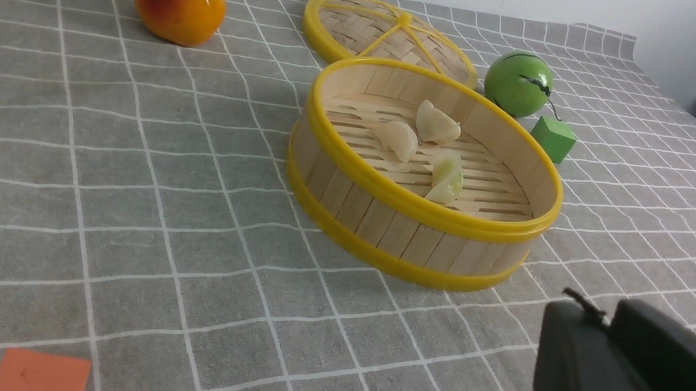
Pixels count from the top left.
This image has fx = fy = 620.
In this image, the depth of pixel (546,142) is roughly 681 mm.
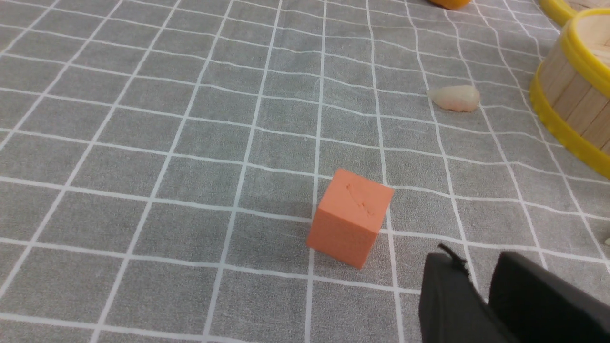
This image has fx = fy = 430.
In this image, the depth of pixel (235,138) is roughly 296 mm.
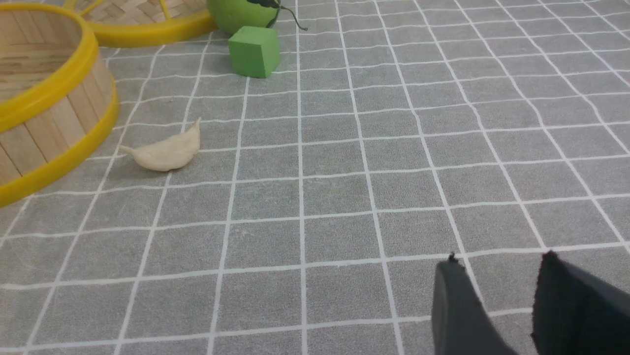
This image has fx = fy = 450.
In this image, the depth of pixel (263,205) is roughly 303 mm.
